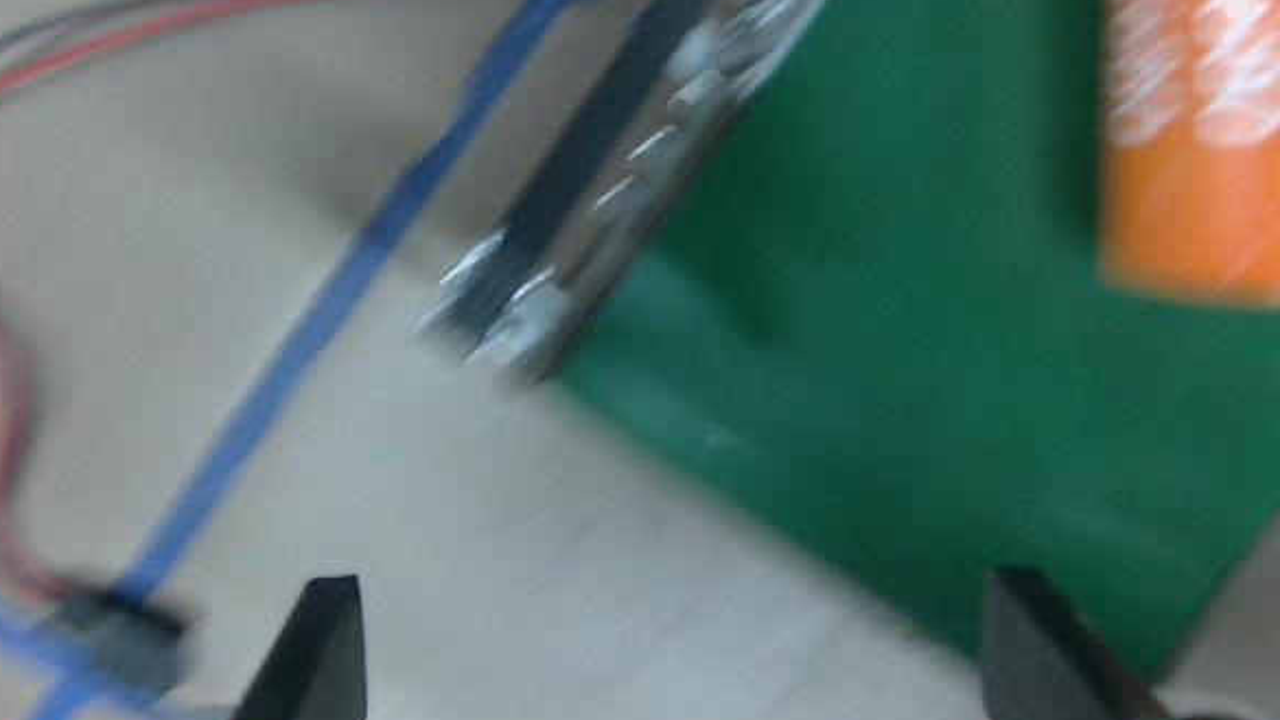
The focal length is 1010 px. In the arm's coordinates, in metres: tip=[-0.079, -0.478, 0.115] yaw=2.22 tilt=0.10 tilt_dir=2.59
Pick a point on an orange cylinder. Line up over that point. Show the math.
Orange cylinder: pixel (1189, 167)
Going straight down, the gripper lands at: (590, 401)
Gap right in the image ≈ 0.114 m
Gap up in the image ≈ 0.064 m
Image right, in the arm's axes = (cos(yaw), sin(yaw)) = (cos(2.22), sin(2.22)) = (-0.605, 0.797)
Image up, in the arm's axes = (-sin(yaw), cos(yaw)) = (-0.797, -0.605)
Move = gap right × image right + gap up × image up = 0.114 × (-0.605, 0.797) + 0.064 × (-0.797, -0.605) = (-0.120, 0.052) m
Goal = tip + move = (-0.079, -0.478) + (-0.120, 0.052) = (-0.199, -0.426) m
Length of the move = √((-0.120)² + 0.052²) = 0.131 m
Lined up before the move (within 0.02 m)? 0.131 ≥ 0.02, so no
